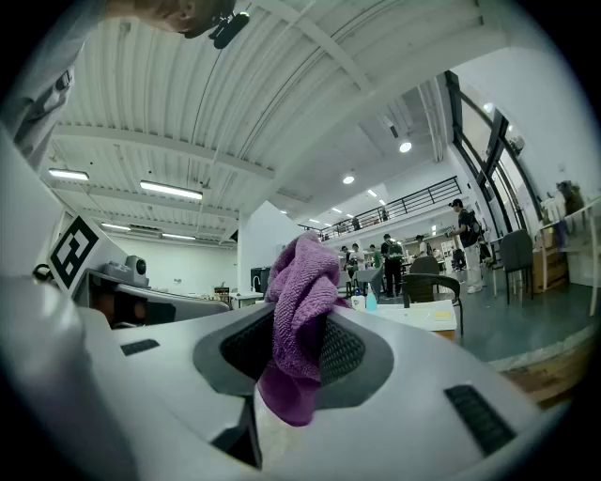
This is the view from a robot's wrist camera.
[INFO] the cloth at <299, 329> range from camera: 68 millimeters
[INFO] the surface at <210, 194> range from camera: 2910 millimeters
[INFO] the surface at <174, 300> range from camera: 87 millimeters
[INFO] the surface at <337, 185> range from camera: 6183 millimeters
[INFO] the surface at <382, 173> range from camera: 5412 millimeters
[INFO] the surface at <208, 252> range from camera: 5051 millimeters
